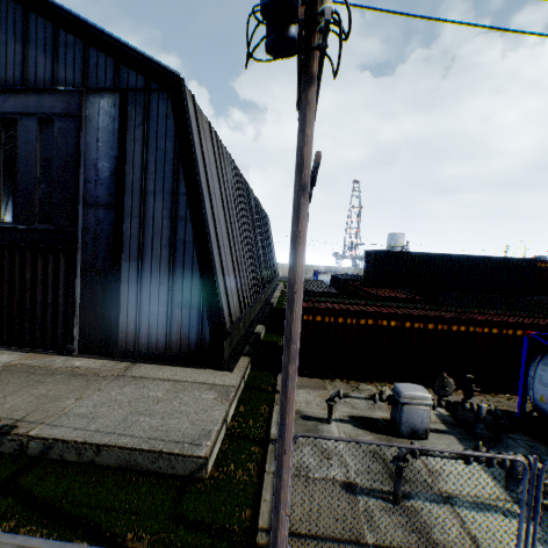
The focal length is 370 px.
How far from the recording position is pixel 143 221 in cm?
1432

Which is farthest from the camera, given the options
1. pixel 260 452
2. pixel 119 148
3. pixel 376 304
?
pixel 376 304

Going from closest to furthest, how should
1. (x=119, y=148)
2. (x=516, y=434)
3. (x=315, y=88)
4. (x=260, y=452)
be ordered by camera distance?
(x=315, y=88) → (x=260, y=452) → (x=516, y=434) → (x=119, y=148)

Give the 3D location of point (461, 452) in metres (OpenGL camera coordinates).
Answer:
(2.86, -2.75, -5.89)

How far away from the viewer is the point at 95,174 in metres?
14.3

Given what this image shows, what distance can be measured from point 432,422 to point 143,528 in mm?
9324

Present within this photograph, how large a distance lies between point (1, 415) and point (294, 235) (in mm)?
9366

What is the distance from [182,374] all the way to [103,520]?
264 inches

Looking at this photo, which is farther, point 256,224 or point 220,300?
point 256,224

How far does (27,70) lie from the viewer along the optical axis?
1428 cm

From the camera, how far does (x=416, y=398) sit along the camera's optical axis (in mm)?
10849

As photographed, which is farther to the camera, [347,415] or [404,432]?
[347,415]

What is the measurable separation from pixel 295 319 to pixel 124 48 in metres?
14.2

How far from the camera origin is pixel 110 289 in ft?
47.5

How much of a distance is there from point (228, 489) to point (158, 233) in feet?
31.5

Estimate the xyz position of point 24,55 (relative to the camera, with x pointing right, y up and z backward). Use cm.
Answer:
(-995, 869, -1426)

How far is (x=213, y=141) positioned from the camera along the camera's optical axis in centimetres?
1802

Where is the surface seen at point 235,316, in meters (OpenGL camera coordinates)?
(-1.82, -1.93, -16.71)

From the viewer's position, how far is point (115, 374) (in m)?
12.8

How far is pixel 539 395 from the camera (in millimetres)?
11962

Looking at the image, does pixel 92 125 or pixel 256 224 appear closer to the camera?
pixel 92 125

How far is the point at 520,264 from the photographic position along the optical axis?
29692 mm

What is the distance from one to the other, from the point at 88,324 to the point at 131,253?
134 inches
